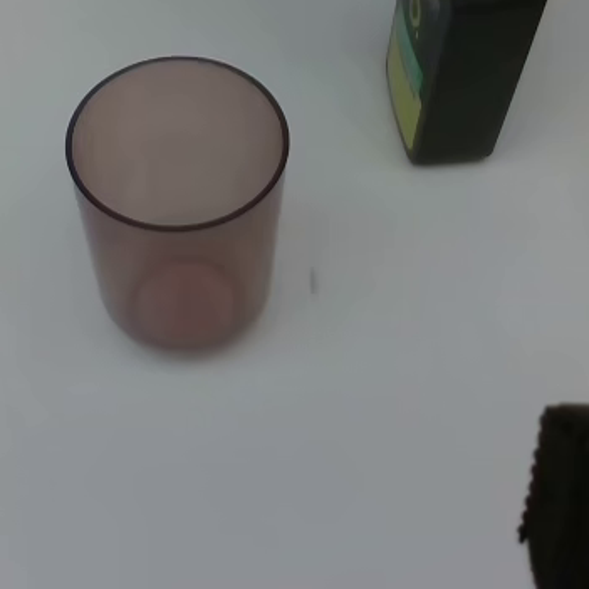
- Say whether the green bottle is left of the gripper. (Y/N)
- N
- How far away along the pointing direction is the green bottle from the gripper fingertips?
- 26.4 cm
- my fingertips and the mauve cup: how far apart?
- 25.3 cm
